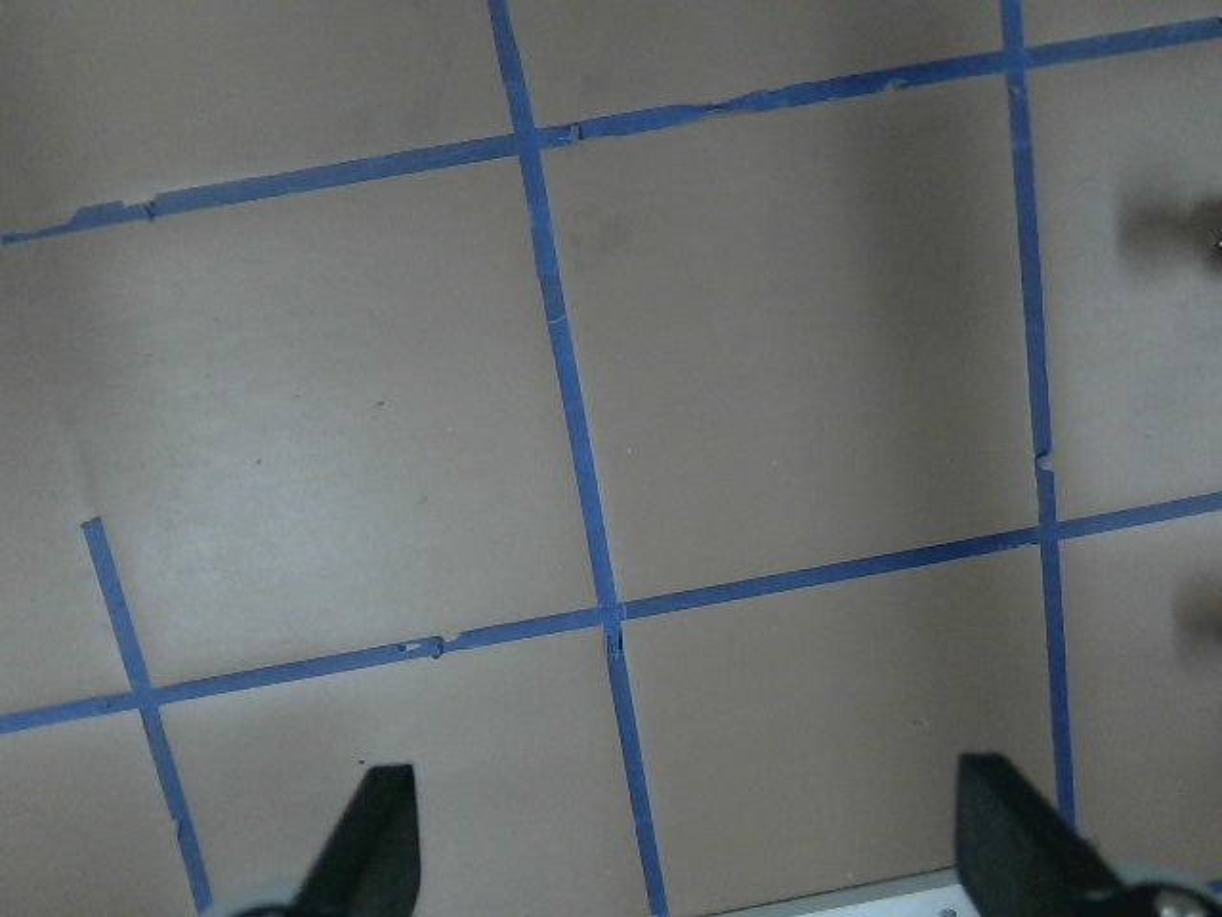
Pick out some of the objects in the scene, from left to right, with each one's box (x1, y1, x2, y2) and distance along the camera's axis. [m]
blue tape: [0, 136, 516, 245], 0.419 m
blue tape: [0, 693, 137, 736], 0.462 m
blue tape: [538, 53, 1004, 147], 0.424 m
blue tape: [1001, 0, 1077, 823], 0.508 m
blue tape: [1025, 17, 1222, 67], 0.427 m
blue tape: [1060, 491, 1222, 539], 0.477 m

